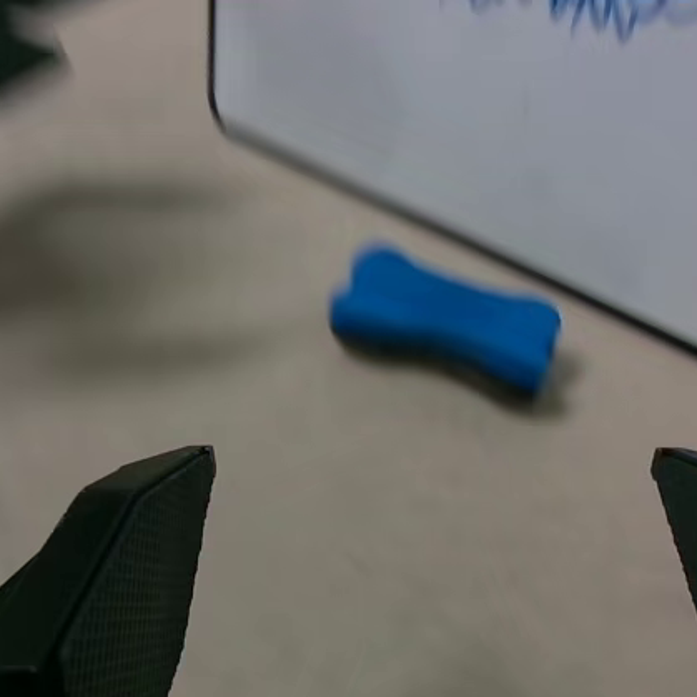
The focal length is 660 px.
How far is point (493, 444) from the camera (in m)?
0.20
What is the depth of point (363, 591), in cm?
16.4
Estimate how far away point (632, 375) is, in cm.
21.0
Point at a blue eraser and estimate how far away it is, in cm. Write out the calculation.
Pixel: (400, 306)
Opposite edges: (344, 288), (553, 349)
Size in the image = sqrt((553 - 344)^2 + (349 - 288)^2) = 218 px
True size ≈ 6.5 cm
Distance from the camera = focal length * true size / size in the image = 660 * 6.5 / 218 = 19.7 cm
